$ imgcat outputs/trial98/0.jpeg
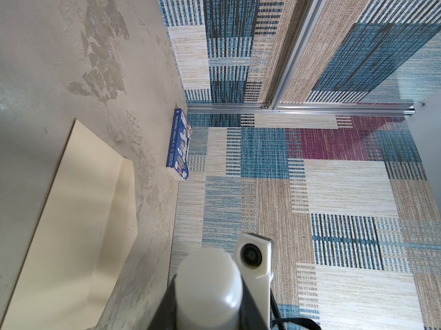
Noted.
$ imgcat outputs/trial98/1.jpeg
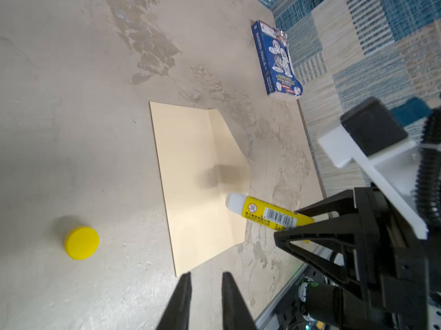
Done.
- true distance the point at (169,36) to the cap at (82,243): 31 cm
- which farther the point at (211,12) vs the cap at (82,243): The point at (211,12)
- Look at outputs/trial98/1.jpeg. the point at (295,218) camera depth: 20 cm
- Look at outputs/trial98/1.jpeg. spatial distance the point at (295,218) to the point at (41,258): 24 cm
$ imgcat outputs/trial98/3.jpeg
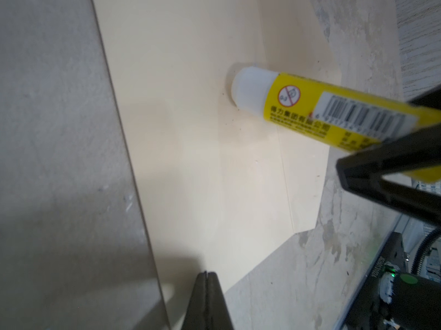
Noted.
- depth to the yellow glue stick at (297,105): 9 cm
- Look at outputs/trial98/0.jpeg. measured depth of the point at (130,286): 35 cm
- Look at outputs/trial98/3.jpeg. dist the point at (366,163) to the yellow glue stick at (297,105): 4 cm
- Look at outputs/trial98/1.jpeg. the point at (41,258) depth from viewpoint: 15 cm
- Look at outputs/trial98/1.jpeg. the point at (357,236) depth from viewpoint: 15 cm
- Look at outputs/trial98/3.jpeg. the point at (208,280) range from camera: 8 cm
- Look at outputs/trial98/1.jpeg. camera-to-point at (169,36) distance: 30 cm
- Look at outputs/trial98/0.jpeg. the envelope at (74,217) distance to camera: 20 cm
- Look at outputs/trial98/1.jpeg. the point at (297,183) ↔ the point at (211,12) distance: 44 cm
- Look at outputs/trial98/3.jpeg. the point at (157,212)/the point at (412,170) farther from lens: The point at (157,212)
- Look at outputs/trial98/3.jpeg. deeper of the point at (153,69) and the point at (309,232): The point at (309,232)
